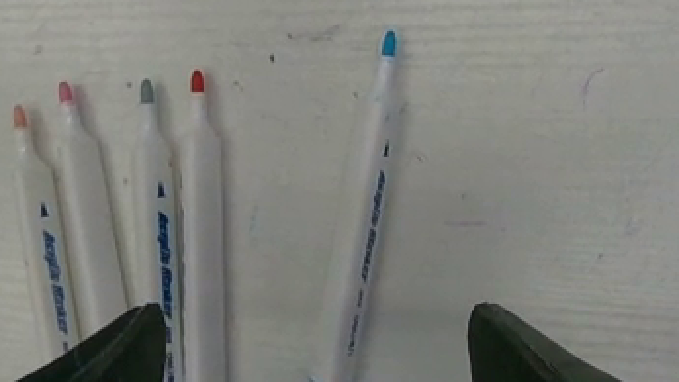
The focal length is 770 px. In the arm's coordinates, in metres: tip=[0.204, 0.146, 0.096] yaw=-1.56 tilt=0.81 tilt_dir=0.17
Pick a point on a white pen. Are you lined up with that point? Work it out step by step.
White pen: pixel (357, 236)
Spot straight below the gripper: (362, 236)
Error right in the picture ~ -0.002 m
Error up in the picture ~ 0.001 m
Picture right, in the arm's axes = (cos(yaw), sin(yaw)) = (cos(-1.56), sin(-1.56)) = (0.011, -1.000)
Picture up, in the arm's axes = (-sin(yaw), cos(yaw)) = (1.000, 0.011)
Move = error right * picture right + error up * picture up = -0.002 * (0.011, -1.000) + 0.001 * (1.000, 0.011) = (0.001, 0.002) m
New position = tip + move = (0.204, 0.146) + (0.001, 0.002) = (0.205, 0.148) m
Length of the move = sqrt(0.001**2 + 0.002**2) = 0.002 m
Lined up (within 0.02 m)? 0.002 < 0.02, so yes
